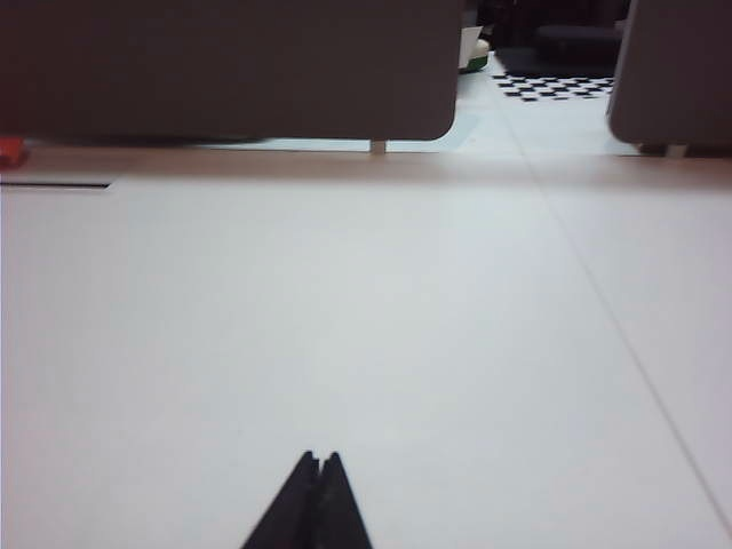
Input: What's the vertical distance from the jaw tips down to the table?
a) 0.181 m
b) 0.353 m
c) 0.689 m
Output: a
